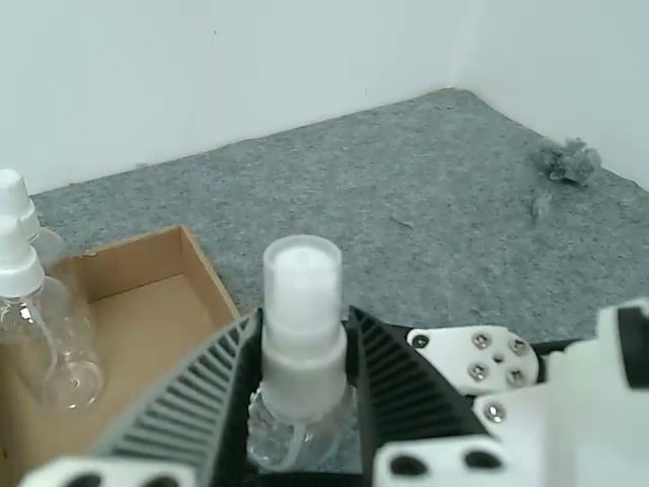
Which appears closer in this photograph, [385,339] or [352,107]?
[385,339]

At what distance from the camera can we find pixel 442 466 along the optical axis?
0.07 meters

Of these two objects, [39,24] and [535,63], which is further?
[535,63]

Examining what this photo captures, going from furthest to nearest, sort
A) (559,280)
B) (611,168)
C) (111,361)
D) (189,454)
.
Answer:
(611,168), (559,280), (111,361), (189,454)

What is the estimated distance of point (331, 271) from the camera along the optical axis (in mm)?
115

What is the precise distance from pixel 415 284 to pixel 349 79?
0.34 meters

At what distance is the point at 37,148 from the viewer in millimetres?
482

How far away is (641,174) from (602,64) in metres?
0.16

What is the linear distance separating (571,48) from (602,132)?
0.12 meters

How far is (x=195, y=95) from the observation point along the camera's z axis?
54.2 centimetres

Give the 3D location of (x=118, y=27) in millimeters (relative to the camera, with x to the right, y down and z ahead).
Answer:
(-201, -215, 452)

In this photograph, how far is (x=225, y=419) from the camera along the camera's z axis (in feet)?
0.29

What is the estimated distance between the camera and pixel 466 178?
0.59 metres

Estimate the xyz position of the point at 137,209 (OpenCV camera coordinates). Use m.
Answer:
(-0.203, -0.041, 0.505)

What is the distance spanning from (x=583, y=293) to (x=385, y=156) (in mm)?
284

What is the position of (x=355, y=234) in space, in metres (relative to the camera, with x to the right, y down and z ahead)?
(0.037, -0.013, 0.511)

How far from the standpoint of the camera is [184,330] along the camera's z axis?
40.3 cm

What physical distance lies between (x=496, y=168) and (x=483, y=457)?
0.59 m

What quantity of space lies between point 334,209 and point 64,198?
300 millimetres

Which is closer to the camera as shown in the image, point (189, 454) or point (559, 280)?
point (189, 454)

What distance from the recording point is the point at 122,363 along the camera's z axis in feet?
1.24

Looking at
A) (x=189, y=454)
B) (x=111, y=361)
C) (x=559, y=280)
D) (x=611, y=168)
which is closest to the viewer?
(x=189, y=454)

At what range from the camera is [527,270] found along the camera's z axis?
19.42 inches
